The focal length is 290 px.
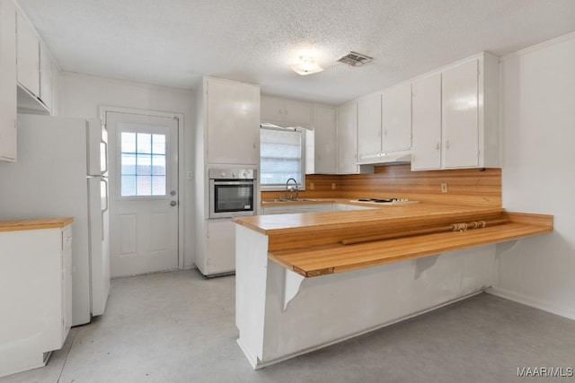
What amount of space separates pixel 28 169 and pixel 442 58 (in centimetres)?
385

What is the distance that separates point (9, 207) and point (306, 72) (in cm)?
273

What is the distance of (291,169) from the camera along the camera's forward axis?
477 centimetres

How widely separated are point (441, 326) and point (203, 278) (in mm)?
2612

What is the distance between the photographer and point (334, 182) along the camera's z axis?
5219 mm

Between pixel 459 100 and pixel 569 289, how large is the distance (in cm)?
202

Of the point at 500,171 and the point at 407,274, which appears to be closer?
the point at 407,274

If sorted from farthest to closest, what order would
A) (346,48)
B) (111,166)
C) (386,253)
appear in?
1. (111,166)
2. (346,48)
3. (386,253)

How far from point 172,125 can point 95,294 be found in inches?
92.0

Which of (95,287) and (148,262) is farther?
(148,262)

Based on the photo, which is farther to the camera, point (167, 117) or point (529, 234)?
point (167, 117)

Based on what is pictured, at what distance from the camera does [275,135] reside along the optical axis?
4.60 m

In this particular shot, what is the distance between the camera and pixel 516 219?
9.50ft

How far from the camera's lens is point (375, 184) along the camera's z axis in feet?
15.1

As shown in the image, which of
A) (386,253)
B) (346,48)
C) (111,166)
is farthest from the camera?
(111,166)

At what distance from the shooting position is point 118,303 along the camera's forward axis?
284cm

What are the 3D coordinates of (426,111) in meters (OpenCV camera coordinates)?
(1.64, -0.94, 3.43)

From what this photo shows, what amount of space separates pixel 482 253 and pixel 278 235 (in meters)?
2.43

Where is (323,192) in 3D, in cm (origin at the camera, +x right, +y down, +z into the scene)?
(64, 2, 511)

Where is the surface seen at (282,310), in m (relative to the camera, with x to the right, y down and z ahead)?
(-0.03, 0.76, 1.84)

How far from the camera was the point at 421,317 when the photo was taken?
2.54 metres

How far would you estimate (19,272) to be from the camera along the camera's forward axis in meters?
1.82

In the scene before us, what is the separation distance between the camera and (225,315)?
260 centimetres
